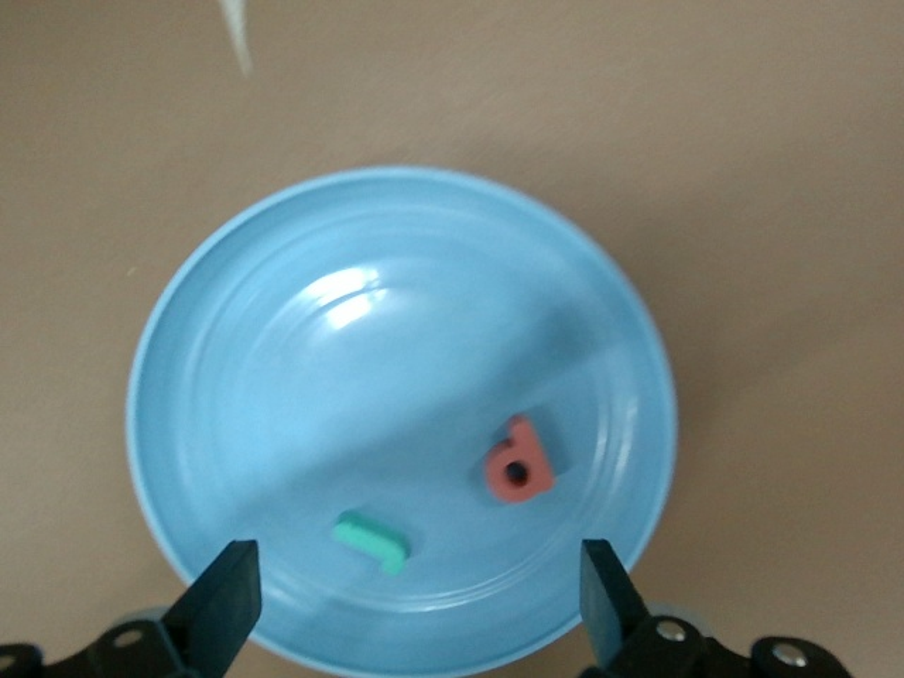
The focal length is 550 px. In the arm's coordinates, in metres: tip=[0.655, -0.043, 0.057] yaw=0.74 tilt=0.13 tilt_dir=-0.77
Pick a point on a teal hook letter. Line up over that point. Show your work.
Teal hook letter: pixel (375, 537)
Where the gripper would land: (429, 468)
Gap right in the image ≈ -0.024 m
Gap up in the image ≈ -0.027 m
Image right, in the arm's axes = (cos(yaw), sin(yaw)) = (cos(0.74), sin(0.74)) = (0.738, 0.674)
Image up, in the arm's axes = (-sin(yaw), cos(yaw)) = (-0.674, 0.738)
Move = gap right * image right + gap up * image up = -0.024 * (0.738, 0.674) + (-0.027) * (-0.674, 0.738) = (0.000, -0.036) m
Goal = tip + move = (0.655, -0.043) + (0.000, -0.036) = (0.655, -0.079) m
Length of the move = sqrt(0.000^2 + (-0.036)^2) = 0.036 m
Lined up to begin with (within 0.02 m)? 0.036 >= 0.02, so no
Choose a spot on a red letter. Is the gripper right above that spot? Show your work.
Red letter: pixel (519, 468)
Where the gripper would land: (429, 468)
Gap right in the image ≈ 0.035 m
Gap up in the image ≈ 0.000 m
Image right, in the arm's axes = (cos(yaw), sin(yaw)) = (cos(0.74), sin(0.74)) = (0.738, 0.674)
Image up, in the arm's axes = (-sin(yaw), cos(yaw)) = (-0.674, 0.738)
Move = gap right * image right + gap up * image up = 0.035 * (0.738, 0.674) + 0.000 * (-0.674, 0.738) = (0.026, 0.024) m
Goal = tip + move = (0.655, -0.043) + (0.026, 0.024) = (0.681, -0.019) m
Length of the move = sqrt(0.026^2 + 0.024^2) = 0.035 m
Lined up (within 0.02 m)? 0.035 >= 0.02, so no
